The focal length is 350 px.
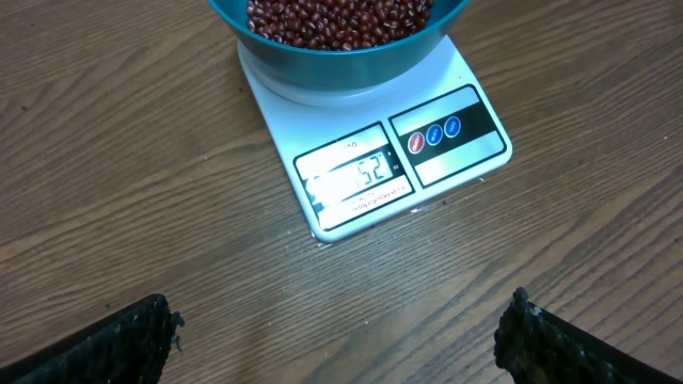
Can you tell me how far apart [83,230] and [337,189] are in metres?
0.19

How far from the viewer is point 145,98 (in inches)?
10.92

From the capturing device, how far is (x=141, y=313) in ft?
0.27

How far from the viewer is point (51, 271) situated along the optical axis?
240 millimetres

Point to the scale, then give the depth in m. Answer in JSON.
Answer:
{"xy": [372, 160], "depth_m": 0.238}

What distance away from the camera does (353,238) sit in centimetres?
24.2

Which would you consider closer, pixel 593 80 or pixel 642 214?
pixel 642 214

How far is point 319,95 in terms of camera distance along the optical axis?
228 mm

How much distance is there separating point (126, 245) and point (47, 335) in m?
0.07

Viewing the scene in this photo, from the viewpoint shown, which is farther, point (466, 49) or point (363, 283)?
point (466, 49)

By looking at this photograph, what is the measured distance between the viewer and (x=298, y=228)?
0.24m

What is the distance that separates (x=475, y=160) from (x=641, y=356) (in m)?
0.16

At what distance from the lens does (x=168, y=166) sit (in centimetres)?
26.0

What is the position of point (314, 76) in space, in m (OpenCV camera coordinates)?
(-0.016, -0.066, 0.195)

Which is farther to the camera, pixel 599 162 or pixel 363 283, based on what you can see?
pixel 599 162

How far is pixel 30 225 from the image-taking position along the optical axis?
0.25 meters

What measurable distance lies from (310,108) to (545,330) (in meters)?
0.20

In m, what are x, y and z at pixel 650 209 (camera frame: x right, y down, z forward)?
(0.218, 0.012, 0.243)
